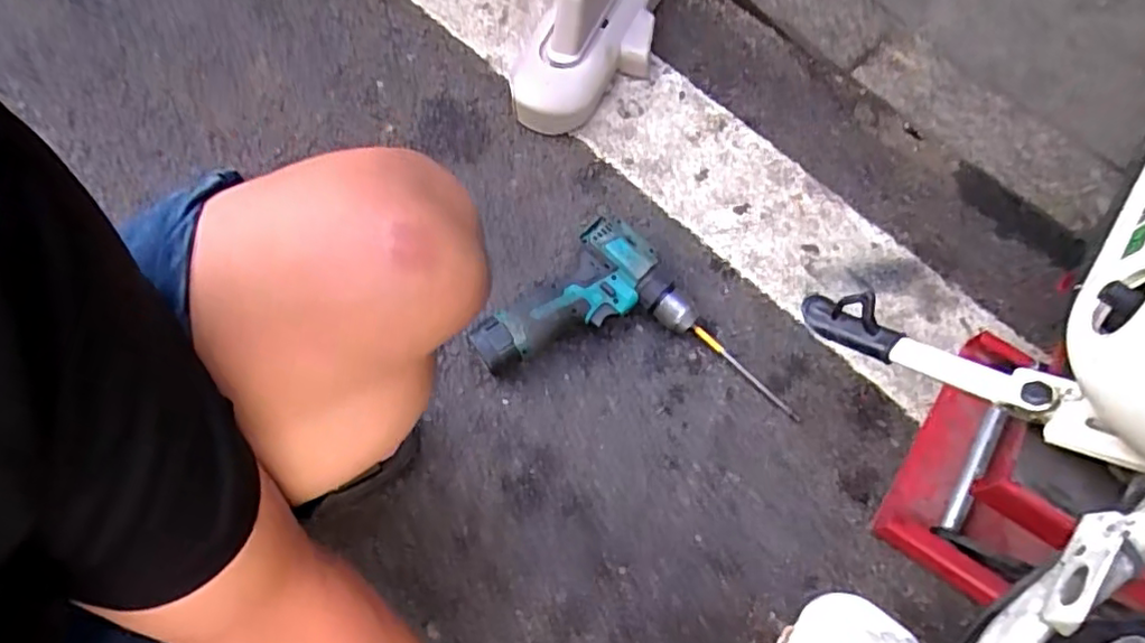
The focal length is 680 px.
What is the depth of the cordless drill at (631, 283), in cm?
68.8
